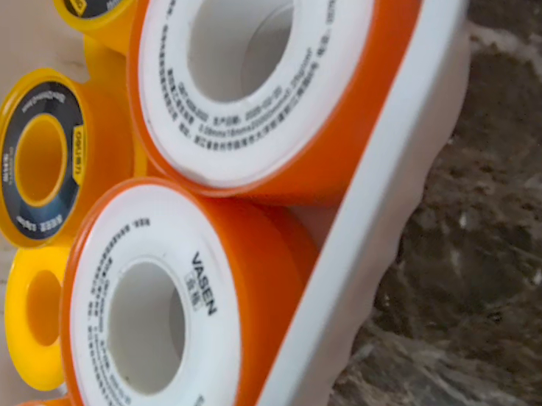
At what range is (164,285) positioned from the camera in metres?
0.132

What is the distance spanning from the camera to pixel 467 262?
13.6 cm

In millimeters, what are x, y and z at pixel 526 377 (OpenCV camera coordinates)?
(64, 41, 126)

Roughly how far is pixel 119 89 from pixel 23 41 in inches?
1.88

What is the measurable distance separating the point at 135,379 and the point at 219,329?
35mm

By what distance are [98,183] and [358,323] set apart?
0.289ft

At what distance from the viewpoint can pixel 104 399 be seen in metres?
0.131

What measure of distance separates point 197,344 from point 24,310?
114 mm

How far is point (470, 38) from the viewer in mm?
140

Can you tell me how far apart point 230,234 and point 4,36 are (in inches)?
5.09

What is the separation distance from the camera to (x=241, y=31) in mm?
125

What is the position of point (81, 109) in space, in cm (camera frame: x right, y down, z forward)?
(-6.0, -2.7, 15.4)

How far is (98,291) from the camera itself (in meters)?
0.137

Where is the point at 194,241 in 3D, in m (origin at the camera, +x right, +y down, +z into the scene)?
(-0.018, 0.009, 0.115)

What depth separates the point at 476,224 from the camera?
0.445 feet

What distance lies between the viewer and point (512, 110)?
134 millimetres

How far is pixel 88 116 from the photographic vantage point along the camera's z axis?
15.3 centimetres

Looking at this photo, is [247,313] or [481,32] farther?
[481,32]
